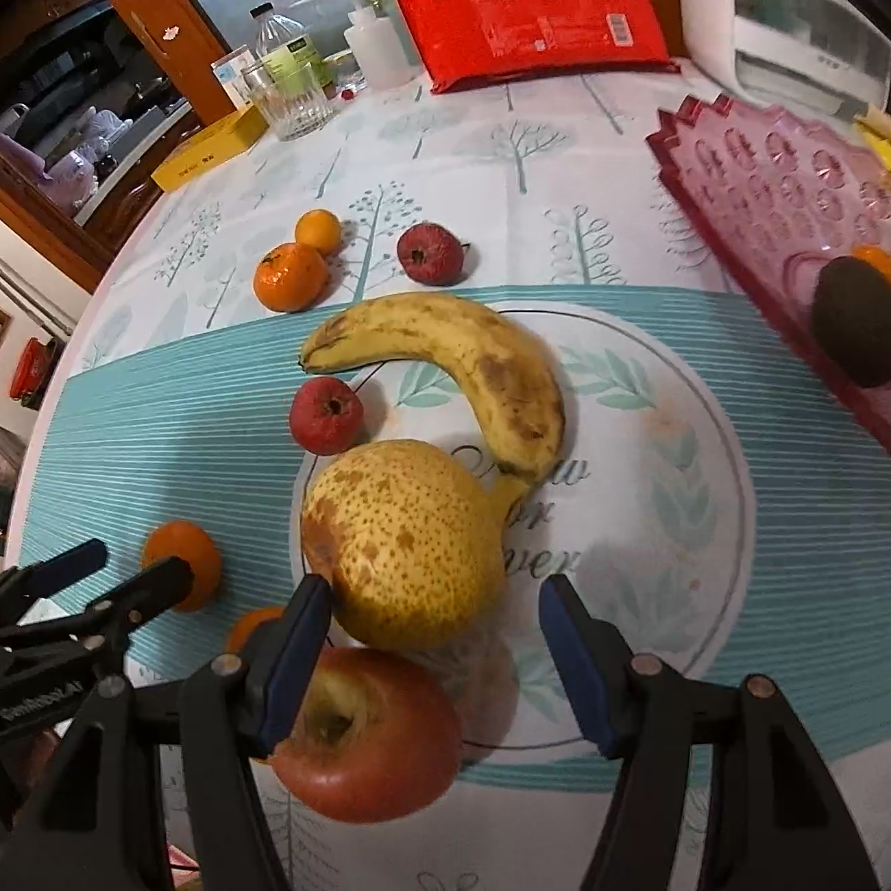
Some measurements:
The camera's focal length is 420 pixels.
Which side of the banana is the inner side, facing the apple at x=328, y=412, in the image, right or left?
Left
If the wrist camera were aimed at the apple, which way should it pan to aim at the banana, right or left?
Right
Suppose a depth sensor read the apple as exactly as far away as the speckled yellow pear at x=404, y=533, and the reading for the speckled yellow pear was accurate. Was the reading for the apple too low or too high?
Too low
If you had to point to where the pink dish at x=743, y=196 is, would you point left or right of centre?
Right
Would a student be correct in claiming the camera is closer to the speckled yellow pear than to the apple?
Yes
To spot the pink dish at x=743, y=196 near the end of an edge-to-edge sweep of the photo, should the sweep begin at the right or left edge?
Left
